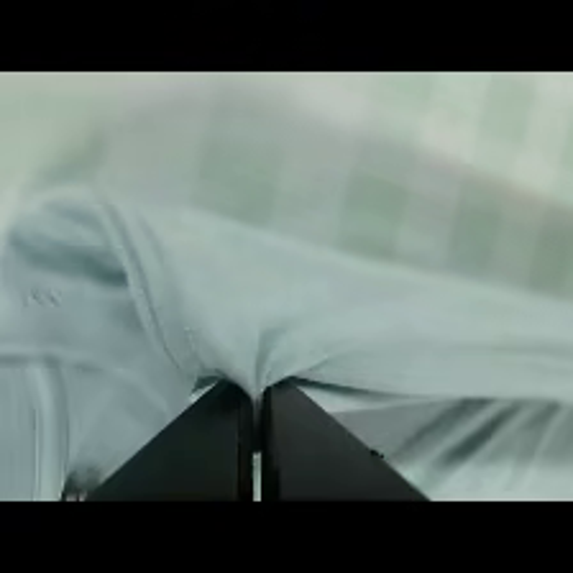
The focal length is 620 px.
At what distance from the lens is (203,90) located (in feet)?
0.787

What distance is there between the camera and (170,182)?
242 millimetres

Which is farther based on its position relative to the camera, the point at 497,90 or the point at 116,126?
the point at 497,90

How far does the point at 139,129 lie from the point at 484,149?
19.1 centimetres

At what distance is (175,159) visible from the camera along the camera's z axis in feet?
0.791

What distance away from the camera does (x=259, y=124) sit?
10.09 inches

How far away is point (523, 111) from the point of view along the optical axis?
0.336 m

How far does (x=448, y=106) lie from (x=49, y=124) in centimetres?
19.5

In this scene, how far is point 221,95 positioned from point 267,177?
0.130ft

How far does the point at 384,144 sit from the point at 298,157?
5.0cm

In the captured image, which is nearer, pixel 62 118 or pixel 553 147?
pixel 62 118

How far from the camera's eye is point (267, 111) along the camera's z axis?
25.7 centimetres

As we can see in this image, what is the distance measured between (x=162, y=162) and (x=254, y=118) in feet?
0.146

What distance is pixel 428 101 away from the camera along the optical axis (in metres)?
0.300

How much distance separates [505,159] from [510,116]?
0.90 inches

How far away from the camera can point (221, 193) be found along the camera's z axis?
255 millimetres

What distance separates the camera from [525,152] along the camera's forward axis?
34.3 cm

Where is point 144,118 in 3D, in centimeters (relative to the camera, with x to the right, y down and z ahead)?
(-4.6, -6.7, 23.0)

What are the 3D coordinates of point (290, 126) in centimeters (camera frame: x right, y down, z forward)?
(1.0, -7.3, 26.5)

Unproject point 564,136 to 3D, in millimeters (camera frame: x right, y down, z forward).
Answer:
(172, -93, 357)
